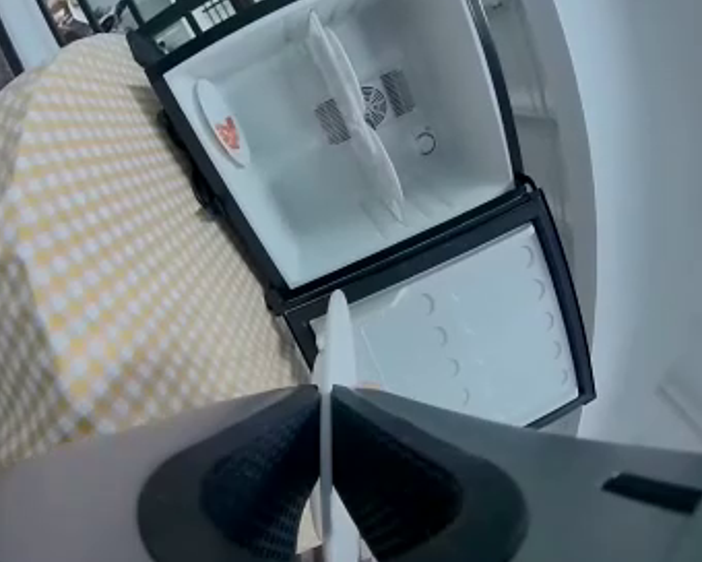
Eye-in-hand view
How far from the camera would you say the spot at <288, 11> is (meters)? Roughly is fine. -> about 0.29 metres
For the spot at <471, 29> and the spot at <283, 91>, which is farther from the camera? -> the spot at <283, 91>
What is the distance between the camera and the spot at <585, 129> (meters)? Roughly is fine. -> about 1.24 metres
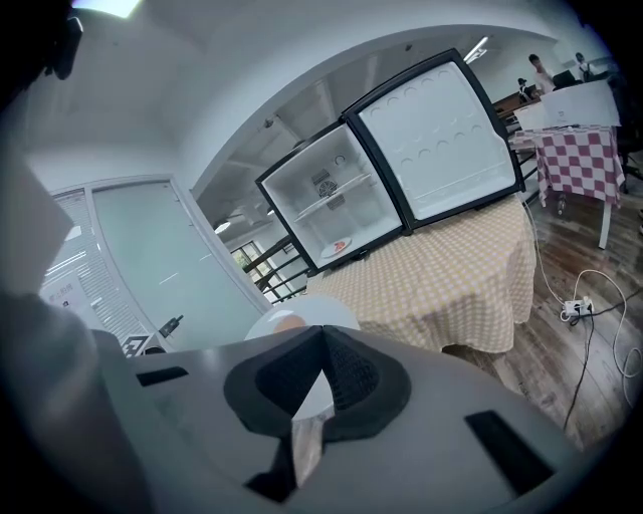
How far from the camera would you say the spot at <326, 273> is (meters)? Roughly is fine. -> about 0.70 metres
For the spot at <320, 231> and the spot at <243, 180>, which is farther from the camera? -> the spot at <243, 180>
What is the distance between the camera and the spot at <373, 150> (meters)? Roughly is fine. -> about 0.41 metres
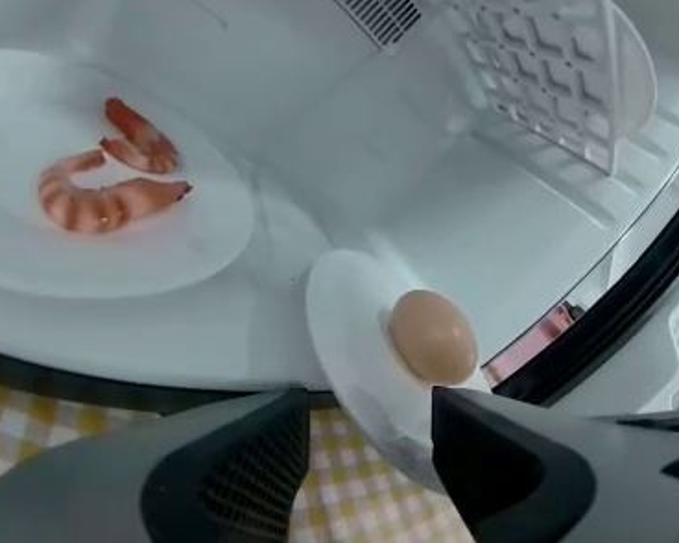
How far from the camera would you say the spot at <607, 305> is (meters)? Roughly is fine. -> about 0.16 metres
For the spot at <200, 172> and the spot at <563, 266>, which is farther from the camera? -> the spot at <563, 266>
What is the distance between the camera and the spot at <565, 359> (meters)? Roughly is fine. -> about 0.18 metres
